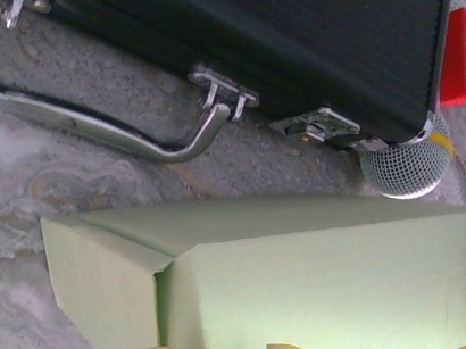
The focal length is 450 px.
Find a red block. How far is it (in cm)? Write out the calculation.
Pixel: (463, 57)
Endpoints: (464, 8), (464, 104)
Span in the image = 104 − 8 = 96 px
True span ≈ 6.4 cm
Distance = focal length × true span / span in the image = 450 × 6.4 / 96 = 30.0 cm
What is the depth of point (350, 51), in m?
0.186
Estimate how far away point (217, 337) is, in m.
0.098
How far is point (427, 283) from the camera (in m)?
0.138
